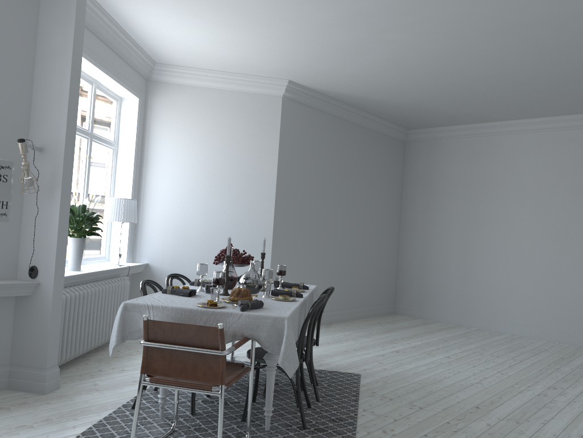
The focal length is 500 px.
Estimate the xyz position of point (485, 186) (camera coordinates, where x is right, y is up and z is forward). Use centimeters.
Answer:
(319, 53, 831)

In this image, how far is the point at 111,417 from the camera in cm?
344

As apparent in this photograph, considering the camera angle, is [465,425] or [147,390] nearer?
[465,425]

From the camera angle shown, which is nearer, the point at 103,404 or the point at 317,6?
the point at 103,404

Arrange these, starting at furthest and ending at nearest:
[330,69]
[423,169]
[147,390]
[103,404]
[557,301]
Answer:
[423,169] > [557,301] > [330,69] > [147,390] > [103,404]

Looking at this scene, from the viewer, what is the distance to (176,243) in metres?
6.48

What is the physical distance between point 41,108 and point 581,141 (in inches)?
281

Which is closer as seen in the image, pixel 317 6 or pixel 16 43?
pixel 16 43

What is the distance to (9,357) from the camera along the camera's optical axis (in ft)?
12.7

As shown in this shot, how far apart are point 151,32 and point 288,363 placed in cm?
397

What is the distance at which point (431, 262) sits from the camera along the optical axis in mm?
8839

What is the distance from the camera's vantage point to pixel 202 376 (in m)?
2.73

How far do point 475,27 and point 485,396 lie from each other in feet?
11.0

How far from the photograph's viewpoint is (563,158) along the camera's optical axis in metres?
7.57

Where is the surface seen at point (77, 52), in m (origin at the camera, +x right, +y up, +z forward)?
(-1.68, 1.31, 3.96)

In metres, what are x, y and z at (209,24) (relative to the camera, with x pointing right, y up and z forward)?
(-0.82, 1.93, 5.01)

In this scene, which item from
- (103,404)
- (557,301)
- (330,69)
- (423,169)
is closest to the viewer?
(103,404)

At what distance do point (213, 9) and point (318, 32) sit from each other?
1058 mm

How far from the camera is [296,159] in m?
7.03

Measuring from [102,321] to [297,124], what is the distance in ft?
12.0

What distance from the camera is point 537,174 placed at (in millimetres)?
7791

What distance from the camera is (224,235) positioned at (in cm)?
660

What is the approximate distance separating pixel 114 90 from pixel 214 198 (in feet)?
5.80
